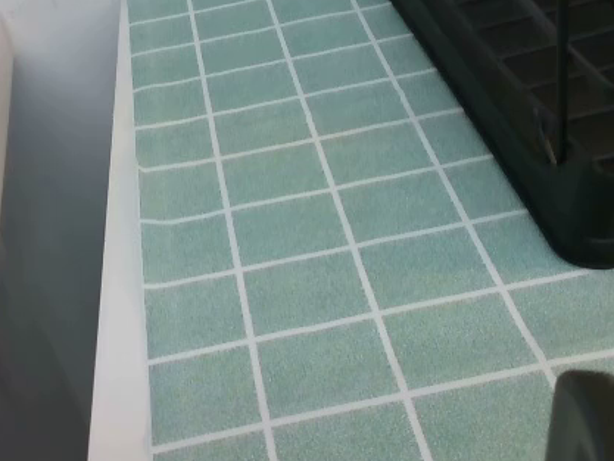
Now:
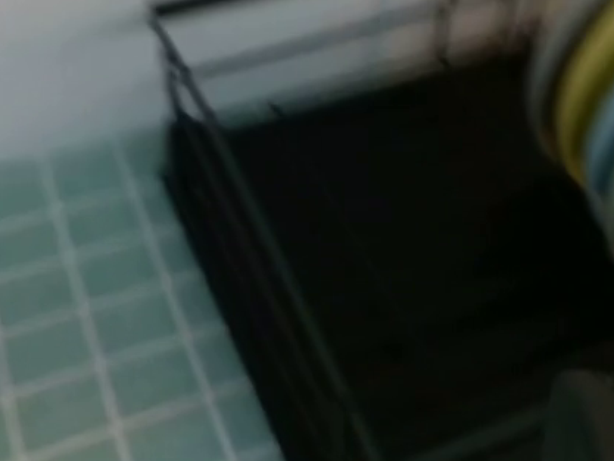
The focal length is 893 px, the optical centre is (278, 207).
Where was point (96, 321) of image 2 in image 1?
[302, 69]
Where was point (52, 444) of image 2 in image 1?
[250, 148]
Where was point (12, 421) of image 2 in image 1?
[213, 133]
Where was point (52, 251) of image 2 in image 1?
[263, 24]
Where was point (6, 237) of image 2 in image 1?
[220, 16]
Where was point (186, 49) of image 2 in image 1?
out of view
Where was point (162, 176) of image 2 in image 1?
out of view
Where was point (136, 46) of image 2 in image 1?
out of view
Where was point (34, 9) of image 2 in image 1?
out of view
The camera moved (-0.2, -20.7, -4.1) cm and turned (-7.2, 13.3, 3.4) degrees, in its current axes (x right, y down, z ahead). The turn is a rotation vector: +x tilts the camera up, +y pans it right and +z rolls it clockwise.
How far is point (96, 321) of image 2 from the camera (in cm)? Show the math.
Match in image 1: (302, 69)
Lens distortion: small
With the camera's turn undone = (302, 69) rotated by (7.2, -13.3, -3.4) degrees = (77, -49)
Shift in y = -49 - 321 = -370 px
Pixels from centre = -49 - 207 = -256 px
Depth = (focal length * move down - pixels from centre * move ahead) / shift = (893 * (-20.7) - (-256) * (-4.1)) / (-370) = (-18485.1 - 1049.6) / (-370) = -19534.7 / (-370) = 52.8 cm
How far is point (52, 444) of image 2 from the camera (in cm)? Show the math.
Match in image 1: (250, 148)
Lens distortion: small
With the camera's turn undone = (250, 148) rotated by (7.2, -13.3, -3.4) degrees = (28, 37)
Shift in y = 37 - 444 = -407 px
Pixels from centre = 37 - 207 = -170 px
Depth = (focal length * move down - pixels from centre * move ahead) / shift = (893 * (-20.7) - (-170) * (-4.1)) / (-407) = (-18485.1 - 697) / (-407) = -19182.1 / (-407) = 47.1 cm
